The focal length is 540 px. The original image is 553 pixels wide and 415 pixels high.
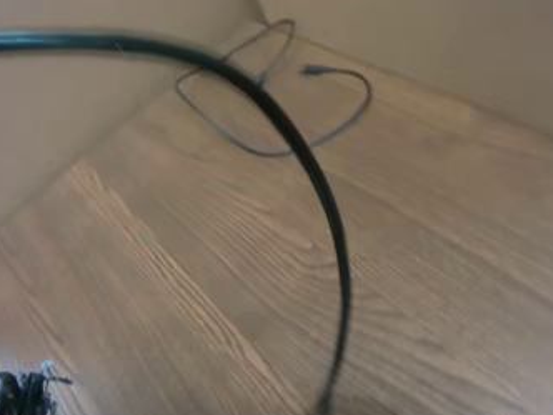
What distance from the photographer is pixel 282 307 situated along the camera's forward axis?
564mm

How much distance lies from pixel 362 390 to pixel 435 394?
0.211ft

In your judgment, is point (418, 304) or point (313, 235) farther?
point (313, 235)

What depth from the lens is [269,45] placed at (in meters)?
0.885

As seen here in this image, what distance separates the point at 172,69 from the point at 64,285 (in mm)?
410

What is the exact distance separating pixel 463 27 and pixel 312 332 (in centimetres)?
35.0

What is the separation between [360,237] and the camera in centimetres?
57.9

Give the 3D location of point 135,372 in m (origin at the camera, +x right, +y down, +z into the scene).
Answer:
(-0.150, 0.177, 0.589)

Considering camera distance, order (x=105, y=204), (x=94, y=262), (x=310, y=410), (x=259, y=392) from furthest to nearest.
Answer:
(x=105, y=204) → (x=94, y=262) → (x=259, y=392) → (x=310, y=410)

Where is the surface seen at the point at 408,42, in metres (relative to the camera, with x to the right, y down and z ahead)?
(0.162, -0.200, 0.647)

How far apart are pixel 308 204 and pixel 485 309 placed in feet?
0.787

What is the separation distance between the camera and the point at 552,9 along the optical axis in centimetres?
45.3

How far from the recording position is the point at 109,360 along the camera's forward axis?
2.012 feet

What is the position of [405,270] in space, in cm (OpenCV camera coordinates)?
(12.9, 6.3, 53.3)

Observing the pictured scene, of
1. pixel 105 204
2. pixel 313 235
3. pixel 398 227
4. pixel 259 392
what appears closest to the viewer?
pixel 259 392

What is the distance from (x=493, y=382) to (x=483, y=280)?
9.6 centimetres

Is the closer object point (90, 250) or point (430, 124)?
point (430, 124)

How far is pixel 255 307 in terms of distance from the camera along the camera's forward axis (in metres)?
0.578

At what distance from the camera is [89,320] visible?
66.5 cm

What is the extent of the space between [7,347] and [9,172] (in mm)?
287

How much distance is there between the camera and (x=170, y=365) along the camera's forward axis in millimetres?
576

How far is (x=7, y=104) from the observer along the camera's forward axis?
0.802 m

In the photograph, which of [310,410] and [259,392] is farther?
[259,392]
